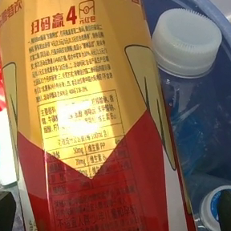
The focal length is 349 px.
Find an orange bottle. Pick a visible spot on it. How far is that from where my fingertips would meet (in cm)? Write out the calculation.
Where the fingertips would meet: at (114, 198), depth ≈ 14.9 cm
Orange bottle: at (100, 144), depth ≈ 11.8 cm
Ahead = object depth - fingertip depth = 11.8 - 14.9 = -3.1 cm
Right of the fingertips ≈ -0.3 cm
Down from the fingertips ≈ -2.2 cm
Distance = √(ahead² + right² + down²) = √((-3.1)² + (-0.3)² + (-2.2)²) = 3.8 cm
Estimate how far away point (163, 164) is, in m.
0.12
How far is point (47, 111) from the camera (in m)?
0.12
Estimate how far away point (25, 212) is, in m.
0.13
